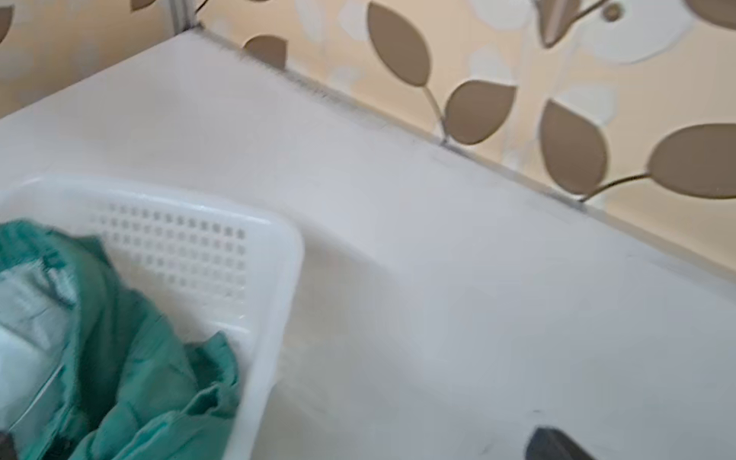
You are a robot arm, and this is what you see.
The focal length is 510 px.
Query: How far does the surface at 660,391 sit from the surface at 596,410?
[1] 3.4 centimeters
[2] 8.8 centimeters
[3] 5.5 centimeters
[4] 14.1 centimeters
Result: 3
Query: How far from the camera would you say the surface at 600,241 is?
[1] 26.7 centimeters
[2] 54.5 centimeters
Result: 2
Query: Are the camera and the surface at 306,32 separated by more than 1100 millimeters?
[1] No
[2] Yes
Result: 1
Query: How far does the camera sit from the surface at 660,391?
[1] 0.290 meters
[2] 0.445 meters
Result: 2
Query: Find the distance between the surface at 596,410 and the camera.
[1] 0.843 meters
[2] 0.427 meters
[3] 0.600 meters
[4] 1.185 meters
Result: 2
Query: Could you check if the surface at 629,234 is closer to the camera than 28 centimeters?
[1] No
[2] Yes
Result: 1
